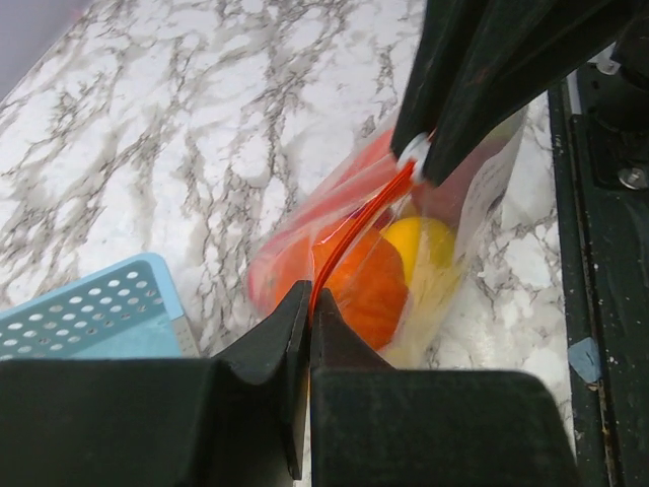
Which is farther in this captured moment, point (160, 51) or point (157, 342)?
point (160, 51)

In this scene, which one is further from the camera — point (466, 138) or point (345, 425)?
point (466, 138)

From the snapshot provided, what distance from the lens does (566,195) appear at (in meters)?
0.416

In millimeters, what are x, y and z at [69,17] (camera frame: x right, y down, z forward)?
(-413, -369, 630)

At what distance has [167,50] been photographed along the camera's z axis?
22.62 inches

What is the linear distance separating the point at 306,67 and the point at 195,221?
27.1 centimetres

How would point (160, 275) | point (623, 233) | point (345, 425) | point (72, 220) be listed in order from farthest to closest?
point (72, 220) → point (623, 233) → point (160, 275) → point (345, 425)

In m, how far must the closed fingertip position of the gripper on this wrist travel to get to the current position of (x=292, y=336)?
0.055

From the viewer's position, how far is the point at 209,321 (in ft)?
1.185

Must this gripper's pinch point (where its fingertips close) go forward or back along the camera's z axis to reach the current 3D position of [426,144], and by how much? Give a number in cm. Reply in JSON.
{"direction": "back", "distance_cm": 2.0}

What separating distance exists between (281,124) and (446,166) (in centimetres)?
38.9

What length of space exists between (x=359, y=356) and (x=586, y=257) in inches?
15.07

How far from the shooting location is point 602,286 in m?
0.360

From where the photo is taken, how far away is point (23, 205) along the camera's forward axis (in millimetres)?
442

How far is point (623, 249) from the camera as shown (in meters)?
0.377

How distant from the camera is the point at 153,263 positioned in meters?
0.297

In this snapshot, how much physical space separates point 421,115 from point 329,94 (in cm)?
41.4

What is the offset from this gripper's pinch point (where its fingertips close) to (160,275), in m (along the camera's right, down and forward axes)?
(-0.116, 0.001, 0.143)

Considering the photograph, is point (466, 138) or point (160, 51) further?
point (160, 51)

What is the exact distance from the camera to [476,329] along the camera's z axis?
0.345 meters

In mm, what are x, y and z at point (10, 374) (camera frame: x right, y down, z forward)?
(-27, 11, 33)

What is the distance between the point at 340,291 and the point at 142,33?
625 millimetres

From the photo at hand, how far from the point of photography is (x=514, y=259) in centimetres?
37.7

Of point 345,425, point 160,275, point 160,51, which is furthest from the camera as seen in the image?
point 160,51

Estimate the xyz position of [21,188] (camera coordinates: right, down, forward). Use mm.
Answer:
(-354, -70, 455)

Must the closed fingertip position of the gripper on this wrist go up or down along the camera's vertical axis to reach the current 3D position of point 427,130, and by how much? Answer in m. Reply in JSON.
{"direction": "up", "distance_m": 0.057}

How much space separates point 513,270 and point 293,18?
48.7 centimetres
